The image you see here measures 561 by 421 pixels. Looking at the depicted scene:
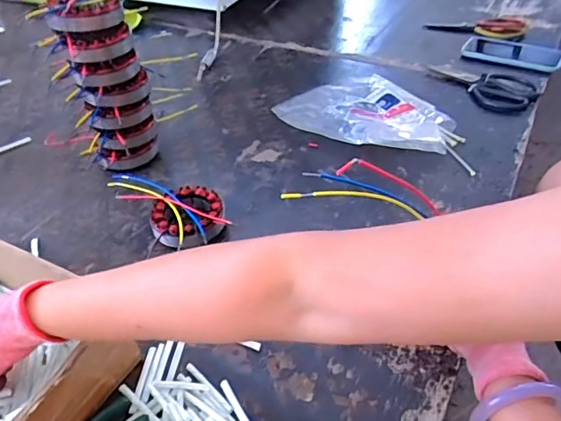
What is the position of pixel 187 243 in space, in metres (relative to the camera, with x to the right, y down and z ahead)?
(-0.105, 0.037, 0.547)

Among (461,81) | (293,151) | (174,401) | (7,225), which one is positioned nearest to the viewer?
(174,401)

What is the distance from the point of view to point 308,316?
1.016 ft

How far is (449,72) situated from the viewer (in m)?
0.83

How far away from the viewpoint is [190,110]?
30.77 inches

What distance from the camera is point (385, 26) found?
1000mm

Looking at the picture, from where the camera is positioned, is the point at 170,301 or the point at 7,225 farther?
the point at 7,225

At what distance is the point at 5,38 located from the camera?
1.03m

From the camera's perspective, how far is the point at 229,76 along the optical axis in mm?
887

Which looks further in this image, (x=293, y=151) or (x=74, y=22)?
(x=293, y=151)

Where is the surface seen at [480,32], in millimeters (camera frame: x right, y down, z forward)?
(392, -349, 948)

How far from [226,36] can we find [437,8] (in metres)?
0.47

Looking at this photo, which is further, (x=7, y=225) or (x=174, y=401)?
(x=7, y=225)

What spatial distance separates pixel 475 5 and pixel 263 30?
1.594ft

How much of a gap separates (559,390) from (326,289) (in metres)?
0.18

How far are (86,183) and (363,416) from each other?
19.05 inches

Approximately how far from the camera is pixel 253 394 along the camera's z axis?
0.43 m

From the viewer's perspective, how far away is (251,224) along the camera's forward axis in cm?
61.1

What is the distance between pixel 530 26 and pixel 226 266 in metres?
0.94

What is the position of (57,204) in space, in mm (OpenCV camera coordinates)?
(-295, -8, 641)

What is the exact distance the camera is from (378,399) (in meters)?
0.42

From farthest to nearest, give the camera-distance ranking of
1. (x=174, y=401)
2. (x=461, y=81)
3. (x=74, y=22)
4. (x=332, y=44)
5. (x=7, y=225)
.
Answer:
(x=332, y=44) → (x=461, y=81) → (x=7, y=225) → (x=74, y=22) → (x=174, y=401)

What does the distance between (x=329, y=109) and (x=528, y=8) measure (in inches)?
24.27
